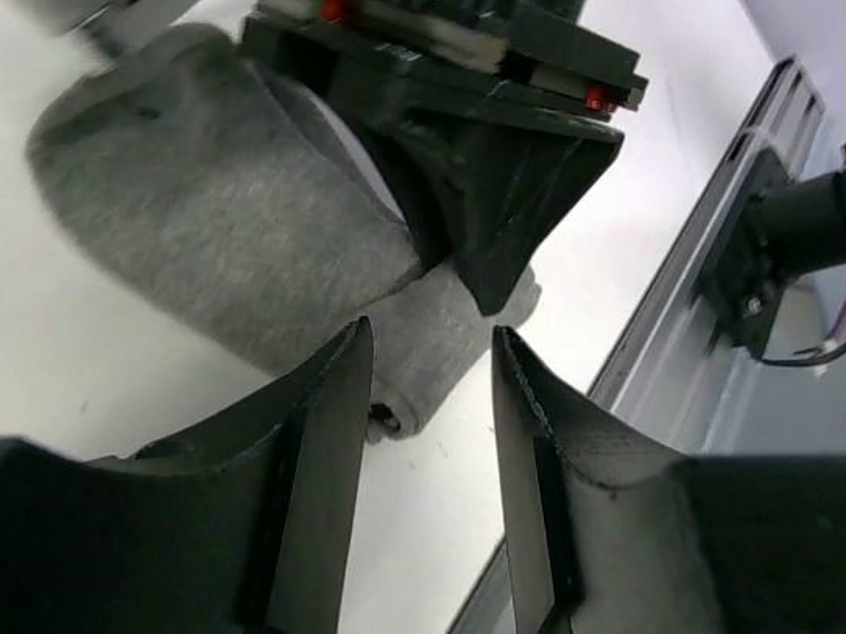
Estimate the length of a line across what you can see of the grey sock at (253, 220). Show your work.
True span: about 14.0 cm
Edges: (82, 81), (453, 383)
Apparent span = sqrt((453 - 82)^2 + (383 - 81)^2) = 478 px
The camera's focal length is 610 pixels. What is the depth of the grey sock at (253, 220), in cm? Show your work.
Distance from the camera = focal length * true span / apparent span = 610 * 14.0 / 478 = 17.9 cm
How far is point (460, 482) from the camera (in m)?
0.232
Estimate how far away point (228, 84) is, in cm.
19.8
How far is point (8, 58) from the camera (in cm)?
17.3
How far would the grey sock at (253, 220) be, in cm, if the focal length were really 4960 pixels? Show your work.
Distance from the camera = focal length * true span / apparent span = 4960 * 14.0 / 478 = 145.3 cm
